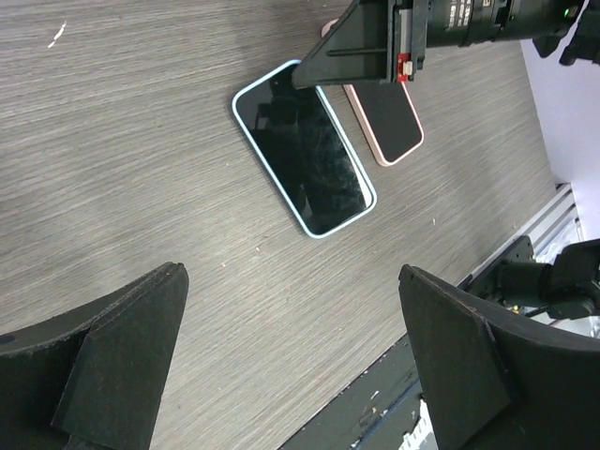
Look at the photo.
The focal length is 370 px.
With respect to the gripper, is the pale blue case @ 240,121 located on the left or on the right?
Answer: The answer is left.
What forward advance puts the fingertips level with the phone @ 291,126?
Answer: That'd be 208 mm.
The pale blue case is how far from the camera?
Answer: The camera is 318 mm from the pale blue case.
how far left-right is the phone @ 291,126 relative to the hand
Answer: Something like 4 mm left.
